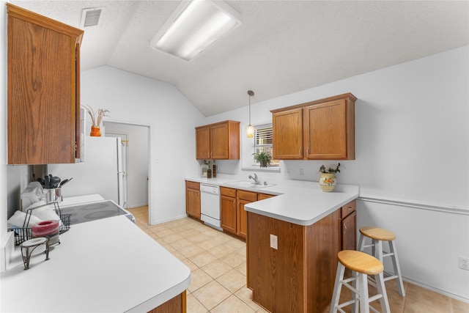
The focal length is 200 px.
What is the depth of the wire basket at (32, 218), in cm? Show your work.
Endpoints: (9, 230), (69, 214)
True span ≈ 34.1 cm
Span in pixels = √((69 − 9)² + (230 − 214)²) = 62 px
Distance = focal length × true span / span in pixels = 200 × 34.1 / 62 = 110.0 cm
